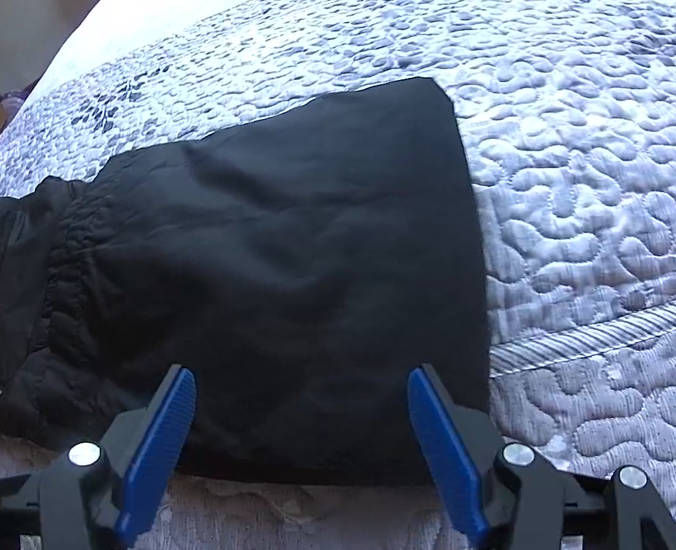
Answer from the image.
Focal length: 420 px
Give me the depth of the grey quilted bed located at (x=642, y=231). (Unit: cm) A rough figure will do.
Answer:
About 20 cm
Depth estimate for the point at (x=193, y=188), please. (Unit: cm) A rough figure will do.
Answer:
About 23 cm
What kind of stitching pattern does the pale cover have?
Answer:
It is quilted with winding, curvy stitched lines.
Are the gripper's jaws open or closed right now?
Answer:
They are open.
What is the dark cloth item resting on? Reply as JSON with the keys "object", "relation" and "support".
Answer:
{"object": "black cloth item", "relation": "on", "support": "quilted bedspread"}
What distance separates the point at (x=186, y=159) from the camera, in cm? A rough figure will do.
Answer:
About 25 cm
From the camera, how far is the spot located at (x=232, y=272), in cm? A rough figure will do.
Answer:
About 20 cm
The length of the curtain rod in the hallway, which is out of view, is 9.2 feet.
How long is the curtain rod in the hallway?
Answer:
The curtain rod in the hallway is 9.2 feet long.
